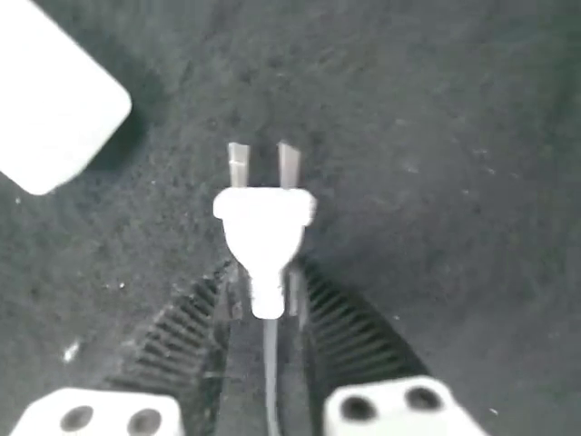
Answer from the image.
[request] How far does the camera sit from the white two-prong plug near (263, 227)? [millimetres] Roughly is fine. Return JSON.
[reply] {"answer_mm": 107}
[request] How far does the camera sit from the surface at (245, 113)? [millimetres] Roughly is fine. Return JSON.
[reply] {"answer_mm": 110}
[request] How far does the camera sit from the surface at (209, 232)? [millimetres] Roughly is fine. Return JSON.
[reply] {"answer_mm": 123}
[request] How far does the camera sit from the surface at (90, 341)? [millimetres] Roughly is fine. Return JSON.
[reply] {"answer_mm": 137}
